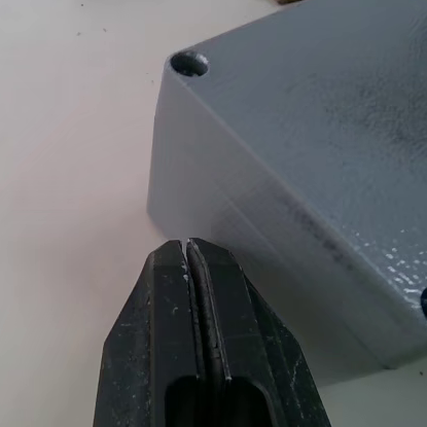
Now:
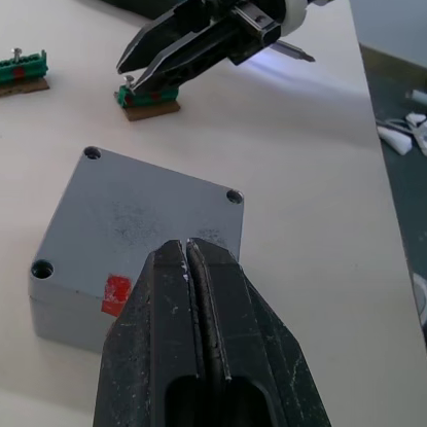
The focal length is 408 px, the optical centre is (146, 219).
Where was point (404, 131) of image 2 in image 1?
out of view
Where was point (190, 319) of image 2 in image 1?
on the gripper
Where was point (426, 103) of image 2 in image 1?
out of view
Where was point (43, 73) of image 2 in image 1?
out of view
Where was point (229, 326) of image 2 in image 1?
on the gripper
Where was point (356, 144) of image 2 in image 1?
out of view
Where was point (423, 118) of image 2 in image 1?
out of view
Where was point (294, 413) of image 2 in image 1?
on the gripper
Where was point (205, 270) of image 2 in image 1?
on the gripper
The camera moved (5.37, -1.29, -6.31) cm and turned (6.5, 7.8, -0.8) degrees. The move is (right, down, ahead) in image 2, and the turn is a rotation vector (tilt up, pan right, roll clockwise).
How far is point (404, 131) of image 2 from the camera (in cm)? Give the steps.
Match in image 1: out of view, so can't triangulate
Depth by eye ~ 132.8 cm
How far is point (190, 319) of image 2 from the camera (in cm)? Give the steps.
Match in image 1: it moves with the camera, so can't triangulate
Depth by eye ~ 6.4 cm
